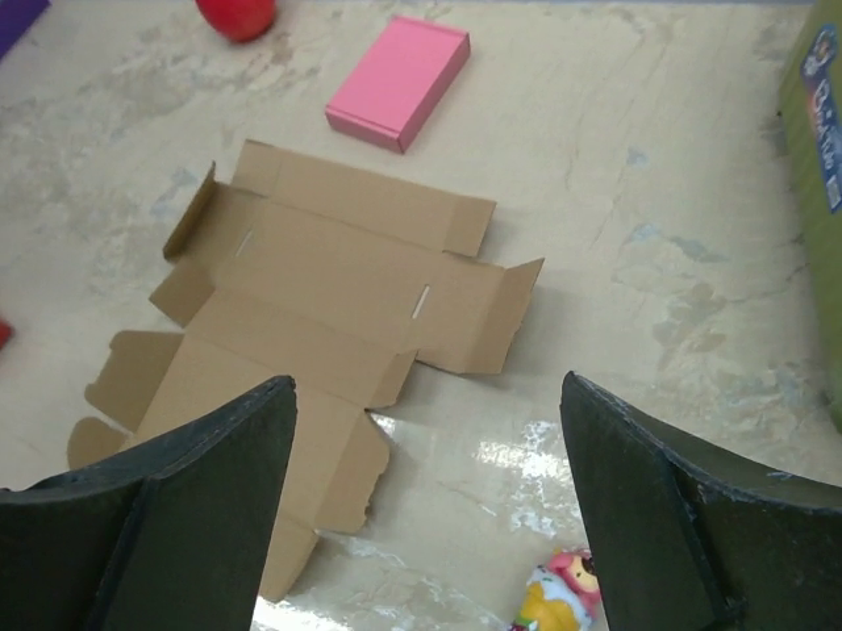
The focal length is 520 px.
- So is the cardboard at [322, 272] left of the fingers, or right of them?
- Left.
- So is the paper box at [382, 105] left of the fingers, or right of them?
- Left.
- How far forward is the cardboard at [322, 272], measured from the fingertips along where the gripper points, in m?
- Around 0.227 m.
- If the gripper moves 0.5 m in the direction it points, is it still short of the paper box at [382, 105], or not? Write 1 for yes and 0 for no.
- 0
